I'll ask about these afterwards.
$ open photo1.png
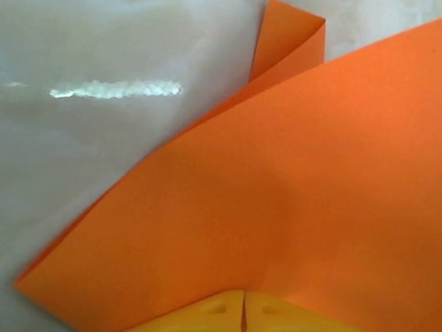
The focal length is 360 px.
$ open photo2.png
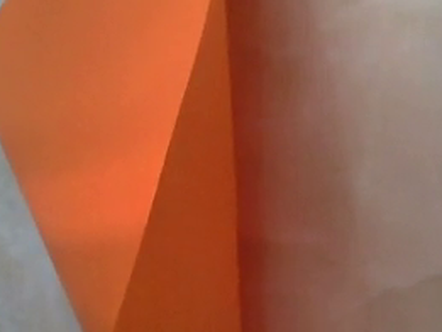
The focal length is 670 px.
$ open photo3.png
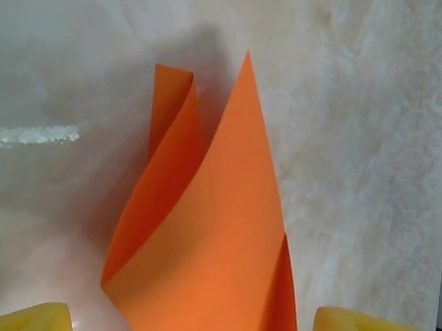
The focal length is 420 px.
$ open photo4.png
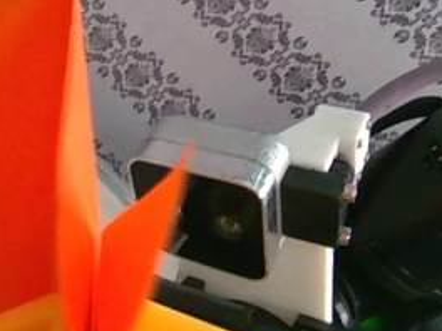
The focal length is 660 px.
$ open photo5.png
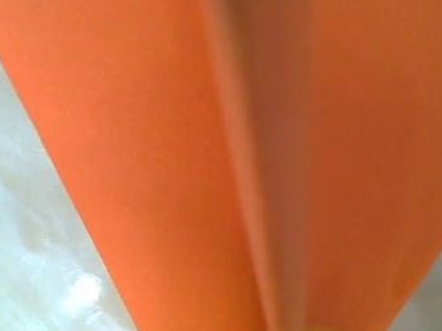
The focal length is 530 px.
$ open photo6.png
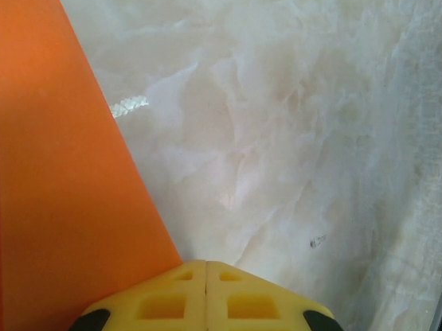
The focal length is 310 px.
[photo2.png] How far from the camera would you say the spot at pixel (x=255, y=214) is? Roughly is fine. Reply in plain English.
It's about 111 mm away.
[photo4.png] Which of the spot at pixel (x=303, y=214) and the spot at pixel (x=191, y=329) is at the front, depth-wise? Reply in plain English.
Should be the spot at pixel (x=191, y=329).
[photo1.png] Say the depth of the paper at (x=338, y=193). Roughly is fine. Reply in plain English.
Close to 90 mm.
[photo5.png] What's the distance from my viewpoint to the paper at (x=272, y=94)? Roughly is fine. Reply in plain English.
Approximately 86 mm.
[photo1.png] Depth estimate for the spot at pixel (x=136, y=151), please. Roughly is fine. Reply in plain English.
Close to 66 mm.
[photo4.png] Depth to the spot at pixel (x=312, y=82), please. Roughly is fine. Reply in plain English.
It's 739 mm away.
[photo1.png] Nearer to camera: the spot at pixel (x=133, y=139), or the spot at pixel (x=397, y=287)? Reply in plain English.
That would be the spot at pixel (x=133, y=139).
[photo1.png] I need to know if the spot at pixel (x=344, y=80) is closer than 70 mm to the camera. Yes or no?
No
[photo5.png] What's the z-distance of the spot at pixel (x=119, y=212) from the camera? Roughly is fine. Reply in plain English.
About 100 mm.
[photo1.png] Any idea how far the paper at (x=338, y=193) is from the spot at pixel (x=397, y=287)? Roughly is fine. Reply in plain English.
roughly 37 mm
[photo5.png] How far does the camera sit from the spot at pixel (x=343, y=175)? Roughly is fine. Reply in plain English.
I'd estimate 88 mm.
